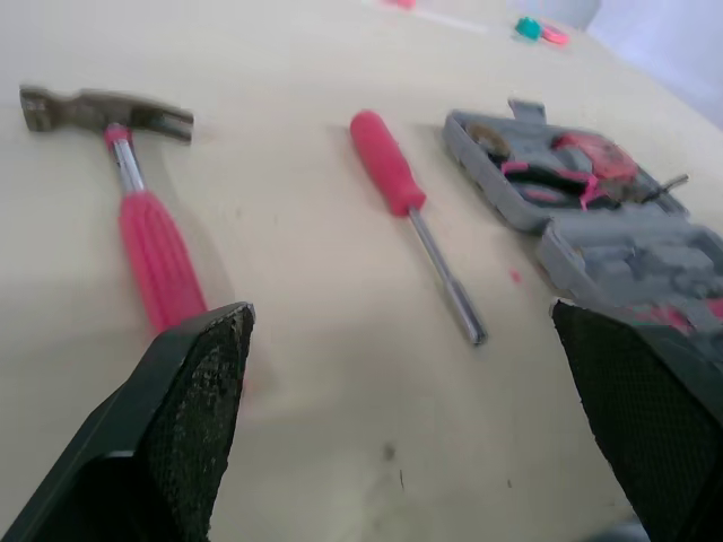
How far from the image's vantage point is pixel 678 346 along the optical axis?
0.229 ft

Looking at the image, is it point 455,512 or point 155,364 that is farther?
point 455,512

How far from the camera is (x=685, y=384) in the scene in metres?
0.062

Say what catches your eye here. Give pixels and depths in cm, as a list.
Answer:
- hammer [141,216]: 16.4 cm

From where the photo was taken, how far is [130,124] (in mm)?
206

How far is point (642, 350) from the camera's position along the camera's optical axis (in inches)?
2.78

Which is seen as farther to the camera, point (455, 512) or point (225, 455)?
point (455, 512)

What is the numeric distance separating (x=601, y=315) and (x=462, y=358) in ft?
0.326

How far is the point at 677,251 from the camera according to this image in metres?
0.289

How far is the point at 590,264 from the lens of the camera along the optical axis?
249 millimetres

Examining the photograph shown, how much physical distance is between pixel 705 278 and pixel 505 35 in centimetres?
45.2

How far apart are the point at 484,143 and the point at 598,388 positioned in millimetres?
237

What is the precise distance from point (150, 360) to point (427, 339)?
0.128 m

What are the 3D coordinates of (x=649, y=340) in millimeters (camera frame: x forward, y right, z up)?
(71, 46, -11)

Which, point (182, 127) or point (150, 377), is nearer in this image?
point (150, 377)

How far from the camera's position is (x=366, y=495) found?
13.3 cm

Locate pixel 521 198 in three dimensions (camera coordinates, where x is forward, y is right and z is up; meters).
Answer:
(0.257, 0.091, 0.044)

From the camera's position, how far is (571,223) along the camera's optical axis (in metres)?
0.253
